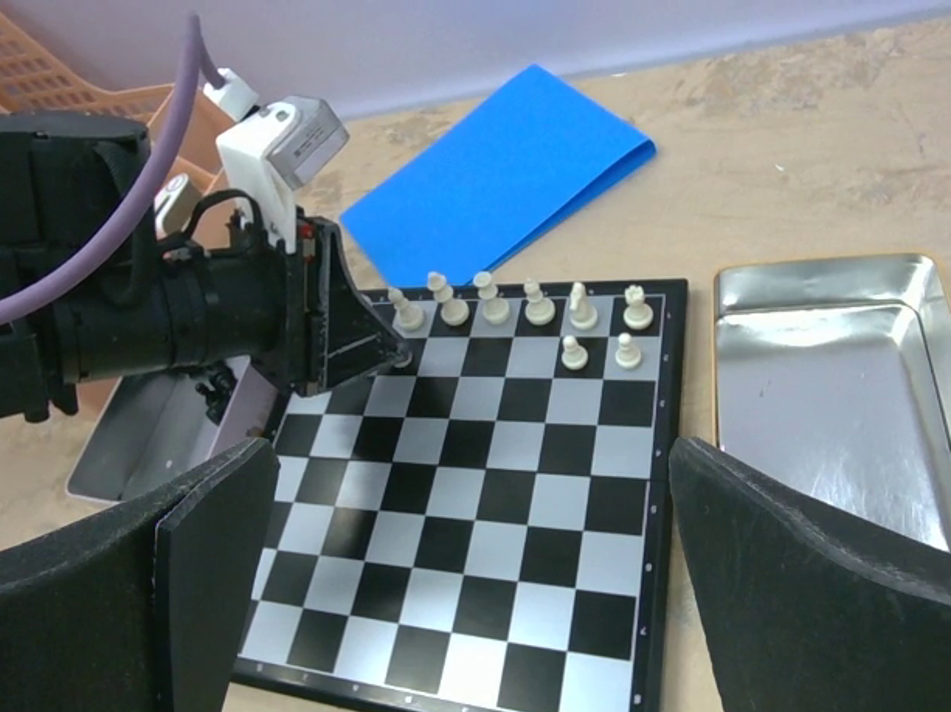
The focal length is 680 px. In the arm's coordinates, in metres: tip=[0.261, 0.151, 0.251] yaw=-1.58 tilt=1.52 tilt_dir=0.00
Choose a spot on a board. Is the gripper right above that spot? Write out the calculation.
Board: pixel (458, 593)
Going straight down, the gripper lands at: (626, 672)
Gap right in the picture ≈ -0.085 m
Gap up in the picture ≈ 0.047 m
Picture right, in the arm's axes = (cos(yaw), sin(yaw)) = (cos(-1.58), sin(-1.58)) = (-0.009, -1.000)
Picture up, in the arm's axes = (-sin(yaw), cos(yaw)) = (1.000, -0.009)
Move = gap right × picture right + gap up × picture up = -0.085 × (-0.009, -1.000) + 0.047 × (1.000, -0.009) = (0.048, 0.085) m
Target = tip + move = (0.261, 0.151) + (0.048, 0.085) = (0.309, 0.236) m
Length of the move = √(0.048² + 0.085²) = 0.098 m
Lined up (within 0.02 m)? 0.098 ≥ 0.02, so no
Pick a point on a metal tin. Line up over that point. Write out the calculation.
Metal tin: pixel (850, 414)
Going straight down, the gripper lands at: (626, 672)
Gap right in the picture ≈ 0.139 m
Gap up in the picture ≈ 0.125 m
Picture right, in the arm's axes = (cos(yaw), sin(yaw)) = (cos(-1.58), sin(-1.58)) = (-0.009, -1.000)
Picture up, in the arm's axes = (-sin(yaw), cos(yaw)) = (1.000, -0.009)
Move = gap right × picture right + gap up × picture up = 0.139 × (-0.009, -1.000) + 0.125 × (1.000, -0.009) = (0.124, -0.140) m
Target = tip + move = (0.261, 0.151) + (0.124, -0.140) = (0.385, 0.011) m
Length of the move = √(0.124² + (-0.140)²) = 0.187 m
Lined up before the move (within 0.02 m)? 0.187 ≥ 0.02, so no
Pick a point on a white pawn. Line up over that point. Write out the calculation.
White pawn: pixel (540, 309)
Going straight down, the gripper lands at: (626, 672)
Gap right in the picture ≈ -0.024 m
Gap up in the picture ≈ 0.225 m
Picture right, in the arm's axes = (cos(yaw), sin(yaw)) = (cos(-1.58), sin(-1.58)) = (-0.009, -1.000)
Picture up, in the arm's axes = (-sin(yaw), cos(yaw)) = (1.000, -0.009)
Move = gap right × picture right + gap up × picture up = -0.024 × (-0.009, -1.000) + 0.225 × (1.000, -0.009) = (0.225, 0.022) m
Target = tip + move = (0.261, 0.151) + (0.225, 0.022) = (0.486, 0.173) m
Length of the move = √(0.225² + 0.022²) = 0.226 m
Lined up before the move (within 0.02 m)? 0.226 ≥ 0.02, so no
